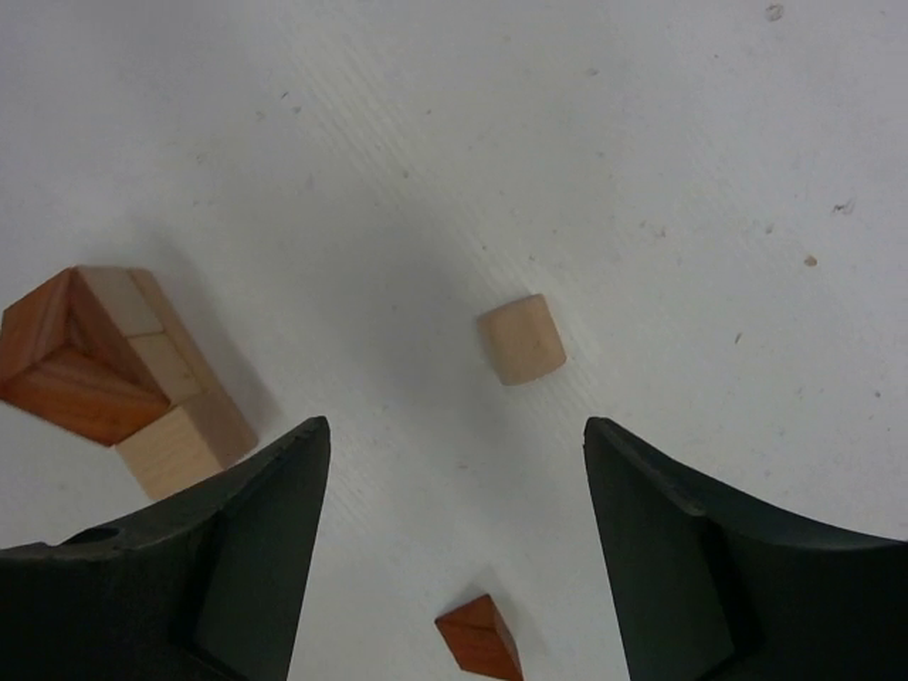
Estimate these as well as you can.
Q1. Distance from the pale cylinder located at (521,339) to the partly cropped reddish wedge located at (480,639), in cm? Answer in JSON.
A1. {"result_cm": 13.3}

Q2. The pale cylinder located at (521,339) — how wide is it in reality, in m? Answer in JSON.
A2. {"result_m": 0.033}

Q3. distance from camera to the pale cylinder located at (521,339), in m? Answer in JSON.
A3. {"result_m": 0.234}

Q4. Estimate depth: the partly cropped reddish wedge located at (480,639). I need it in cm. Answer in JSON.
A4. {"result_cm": 24.5}

